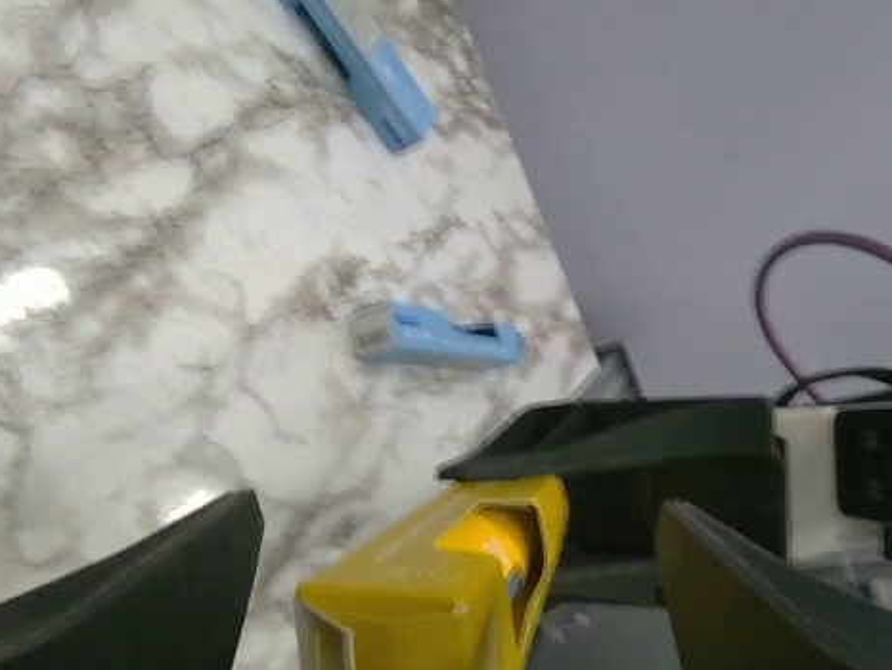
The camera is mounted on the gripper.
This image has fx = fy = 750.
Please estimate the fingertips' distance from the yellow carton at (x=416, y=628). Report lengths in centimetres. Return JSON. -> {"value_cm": 3.0}
